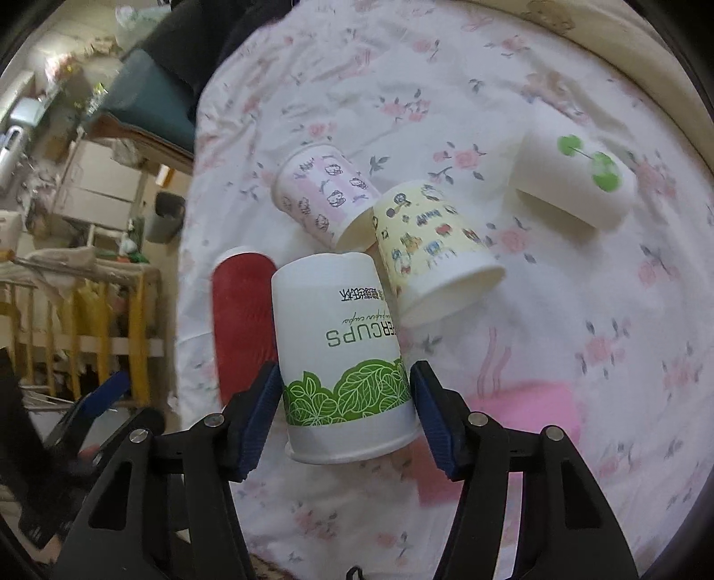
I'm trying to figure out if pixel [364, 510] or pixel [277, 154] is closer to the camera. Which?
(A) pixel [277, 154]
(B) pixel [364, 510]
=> B
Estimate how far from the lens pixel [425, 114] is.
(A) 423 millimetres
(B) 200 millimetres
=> B
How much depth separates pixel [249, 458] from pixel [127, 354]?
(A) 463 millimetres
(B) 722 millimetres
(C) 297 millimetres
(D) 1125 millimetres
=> D
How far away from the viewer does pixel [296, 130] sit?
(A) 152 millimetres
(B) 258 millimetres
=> B
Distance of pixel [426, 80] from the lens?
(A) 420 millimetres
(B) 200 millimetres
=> B
